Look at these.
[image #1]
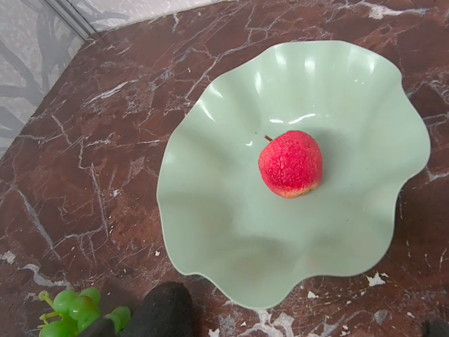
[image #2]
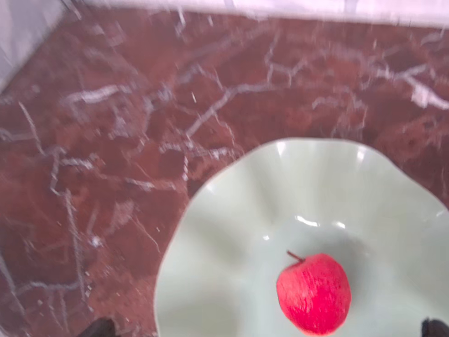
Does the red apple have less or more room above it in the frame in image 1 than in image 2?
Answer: less
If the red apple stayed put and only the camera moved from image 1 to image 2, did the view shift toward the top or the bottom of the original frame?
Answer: the top
